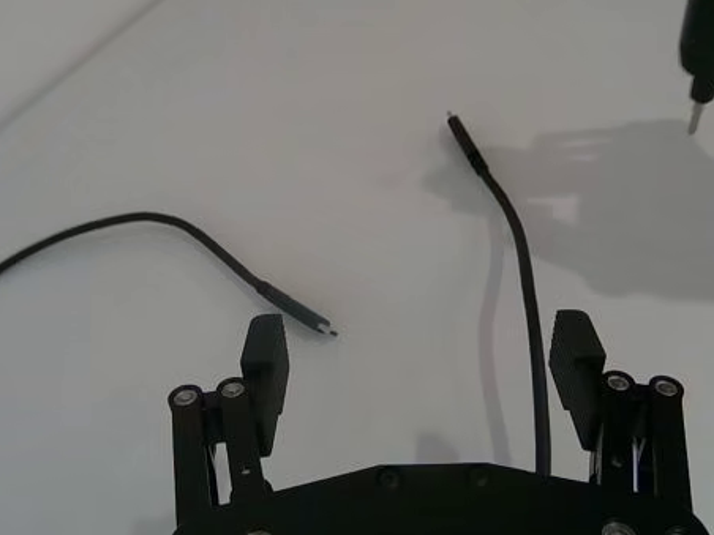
Find the distance between point (56,478) and the camera. No need to be exact. -> roughly 26 cm
Estimate the extra distance from the camera to point (686,310) compared with point (607,422). No need to be exact. -> roughly 12 cm
From the camera's point of view, which is nearer: point (662,104) or point (441,502)? -> point (441,502)
